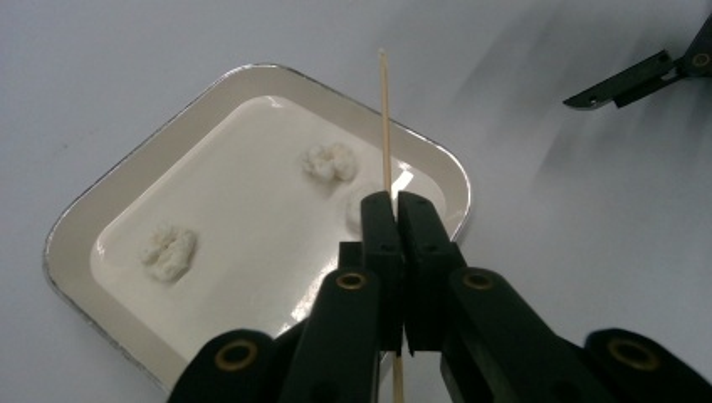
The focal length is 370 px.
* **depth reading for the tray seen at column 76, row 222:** 16cm.
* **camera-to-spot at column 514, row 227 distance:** 18cm.
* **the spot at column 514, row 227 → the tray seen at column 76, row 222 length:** 21cm.
